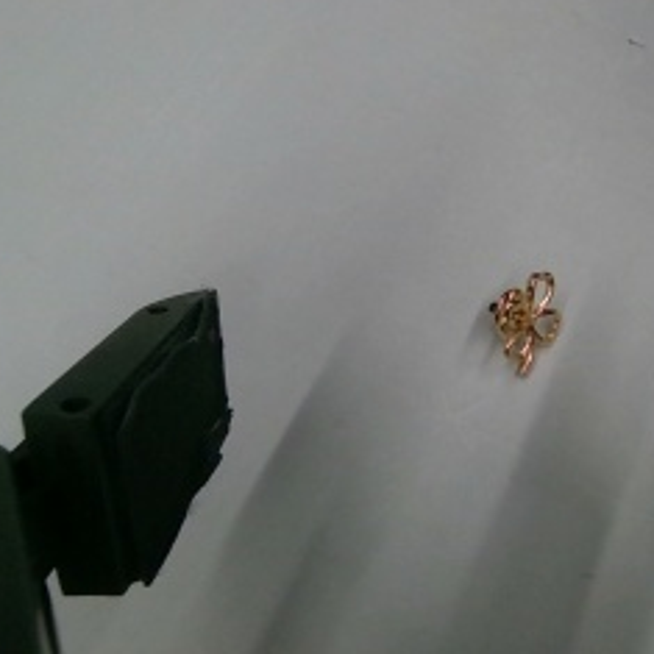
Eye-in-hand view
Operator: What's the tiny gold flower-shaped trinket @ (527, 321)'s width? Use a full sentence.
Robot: Side to side, the width of the tiny gold flower-shaped trinket @ (527, 321) is about 1.4 centimeters.
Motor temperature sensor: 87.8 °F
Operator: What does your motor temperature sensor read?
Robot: 87.8 °F
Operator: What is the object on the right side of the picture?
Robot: A small gold looped trinket
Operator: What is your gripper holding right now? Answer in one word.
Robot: Nothing
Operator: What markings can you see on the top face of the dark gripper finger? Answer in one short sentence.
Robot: It has two small round holes.
